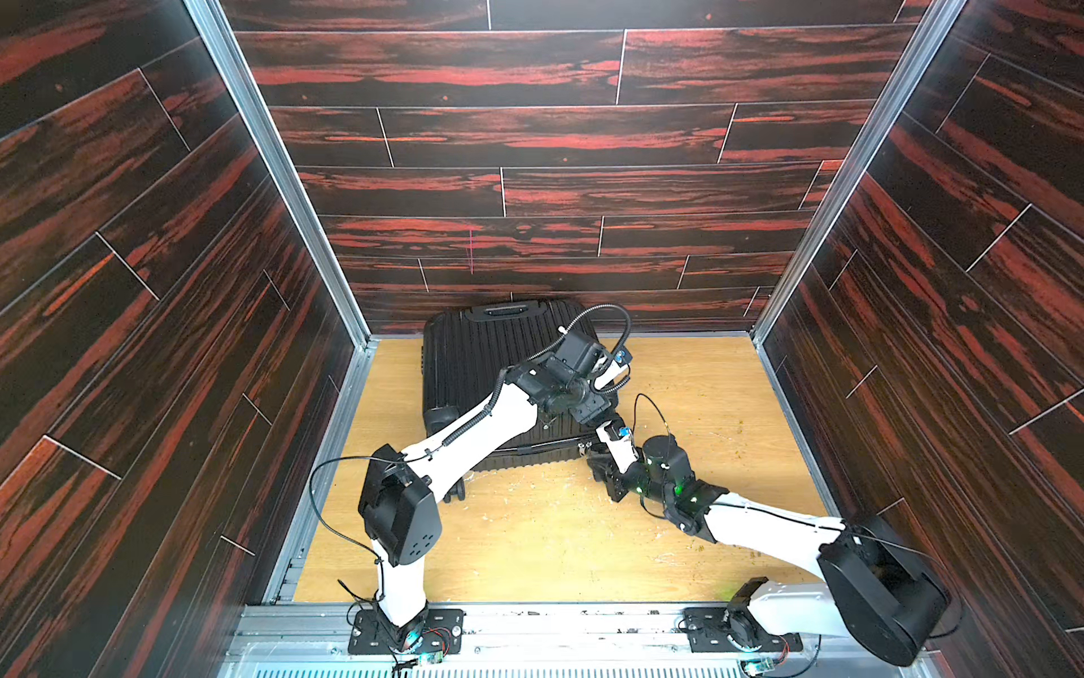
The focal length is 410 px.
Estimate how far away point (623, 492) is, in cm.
77.2
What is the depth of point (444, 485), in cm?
48.5
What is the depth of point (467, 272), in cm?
106.8
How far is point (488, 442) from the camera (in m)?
0.526
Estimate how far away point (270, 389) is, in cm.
85.7
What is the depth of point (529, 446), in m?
0.845
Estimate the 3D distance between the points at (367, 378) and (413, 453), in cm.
74.3
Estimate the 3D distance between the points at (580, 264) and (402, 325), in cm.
56.5
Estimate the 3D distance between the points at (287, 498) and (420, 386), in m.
0.393
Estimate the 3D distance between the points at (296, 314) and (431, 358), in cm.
33.4
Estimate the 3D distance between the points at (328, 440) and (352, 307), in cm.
37.1
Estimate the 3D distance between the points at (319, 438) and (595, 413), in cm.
73.1
